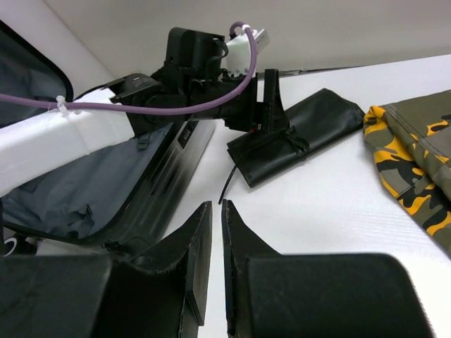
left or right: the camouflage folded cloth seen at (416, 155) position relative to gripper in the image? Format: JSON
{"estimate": "right"}
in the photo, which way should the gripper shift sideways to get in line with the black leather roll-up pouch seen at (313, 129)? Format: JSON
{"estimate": "right"}
